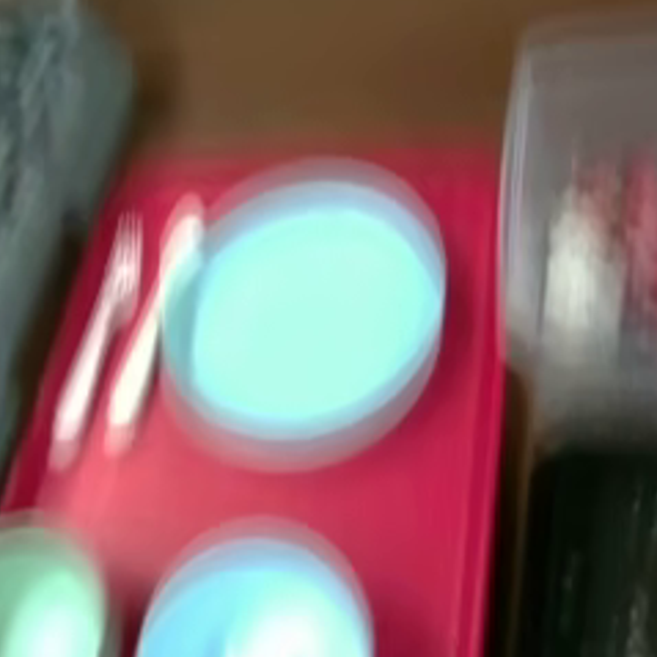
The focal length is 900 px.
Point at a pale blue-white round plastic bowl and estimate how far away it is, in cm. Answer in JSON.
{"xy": [325, 232], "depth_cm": 60.0}
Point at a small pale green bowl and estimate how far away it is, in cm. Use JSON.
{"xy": [15, 641], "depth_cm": 52.1}
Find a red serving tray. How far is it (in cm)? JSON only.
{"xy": [399, 504], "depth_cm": 48.6}
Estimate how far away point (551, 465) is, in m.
0.47
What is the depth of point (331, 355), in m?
0.55
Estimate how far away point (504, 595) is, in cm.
44.1
